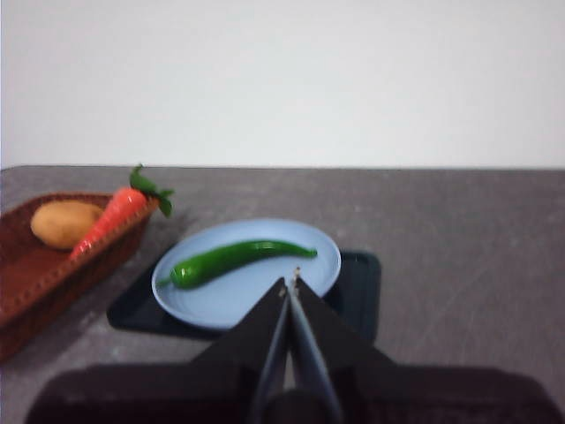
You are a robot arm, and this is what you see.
Q: What's the straight distance from the pepper @ x=239, y=258 over to the point at x=129, y=268?
A: 0.144 m
Q: What's the straight distance from the point at x=132, y=336 over to the point at x=424, y=294?
A: 0.287 m
Q: What's the straight distance from the blue plate @ x=222, y=305 over to the point at x=489, y=391?
A: 0.372 m
Q: What's the straight distance from the point at x=55, y=126 over to the point at x=218, y=247?
A: 0.603 m
